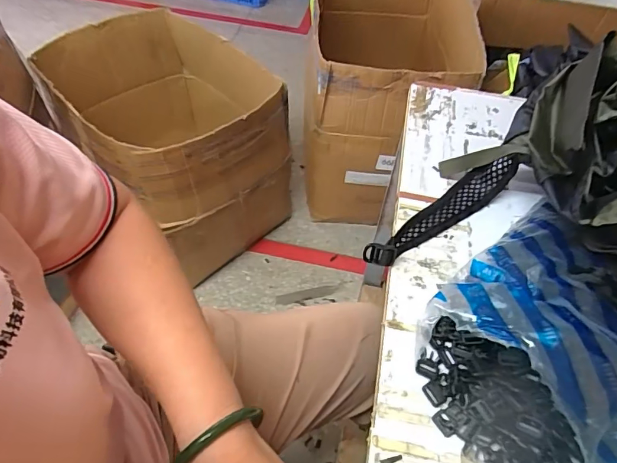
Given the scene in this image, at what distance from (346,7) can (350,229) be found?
79.5 centimetres

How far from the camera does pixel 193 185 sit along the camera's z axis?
102.2cm

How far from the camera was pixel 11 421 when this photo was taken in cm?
19.9

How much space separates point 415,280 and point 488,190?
6.78 inches

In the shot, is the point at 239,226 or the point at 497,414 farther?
the point at 239,226

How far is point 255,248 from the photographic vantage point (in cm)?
138.7

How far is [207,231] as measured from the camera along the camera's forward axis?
1166 mm

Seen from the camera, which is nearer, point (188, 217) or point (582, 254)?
point (582, 254)

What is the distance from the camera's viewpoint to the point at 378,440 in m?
0.383

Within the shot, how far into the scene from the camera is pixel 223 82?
4.546ft

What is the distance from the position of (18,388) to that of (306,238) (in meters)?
1.225

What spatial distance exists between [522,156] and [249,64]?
2.979ft

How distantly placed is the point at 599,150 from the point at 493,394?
0.263m

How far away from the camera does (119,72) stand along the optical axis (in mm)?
1314

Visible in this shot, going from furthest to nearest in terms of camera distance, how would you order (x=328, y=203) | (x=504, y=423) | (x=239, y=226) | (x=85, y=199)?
(x=328, y=203) → (x=239, y=226) → (x=504, y=423) → (x=85, y=199)

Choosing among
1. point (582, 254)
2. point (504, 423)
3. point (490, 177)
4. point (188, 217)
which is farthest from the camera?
point (188, 217)

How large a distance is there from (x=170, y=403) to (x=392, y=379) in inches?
8.68

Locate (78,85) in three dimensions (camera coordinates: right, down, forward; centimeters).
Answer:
(-70.7, -45.1, 133.0)

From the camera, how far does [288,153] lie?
1.204m

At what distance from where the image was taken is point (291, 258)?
54.40 inches

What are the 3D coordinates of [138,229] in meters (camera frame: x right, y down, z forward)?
(-0.133, -0.002, 0.338)

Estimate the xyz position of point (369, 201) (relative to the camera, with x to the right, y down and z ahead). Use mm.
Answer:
(187, -94, 1329)

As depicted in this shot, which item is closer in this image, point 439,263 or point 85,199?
point 85,199
